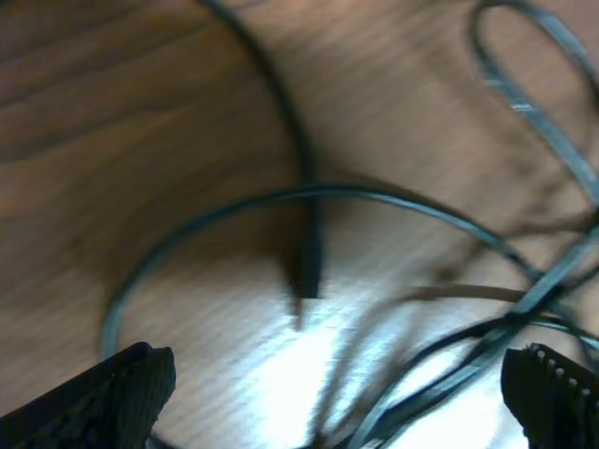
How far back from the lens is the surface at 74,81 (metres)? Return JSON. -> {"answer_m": 0.140}
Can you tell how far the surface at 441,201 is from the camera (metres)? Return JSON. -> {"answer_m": 0.153}
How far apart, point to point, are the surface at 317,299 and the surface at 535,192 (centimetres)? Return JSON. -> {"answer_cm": 9.8}
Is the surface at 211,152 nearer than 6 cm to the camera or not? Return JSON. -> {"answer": false}
